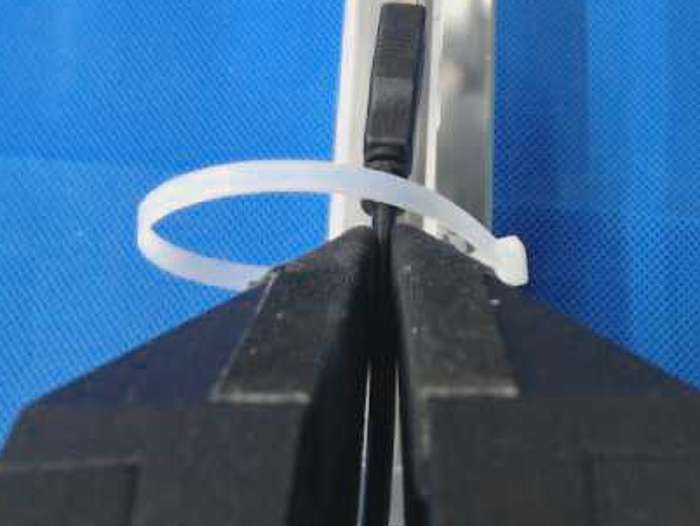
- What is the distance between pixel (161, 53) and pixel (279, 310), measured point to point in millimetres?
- 148 millimeters
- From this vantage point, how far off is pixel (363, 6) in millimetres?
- 218 millimeters
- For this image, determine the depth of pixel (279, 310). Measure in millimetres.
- 112 millimeters
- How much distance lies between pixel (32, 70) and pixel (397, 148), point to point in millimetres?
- 112 millimeters
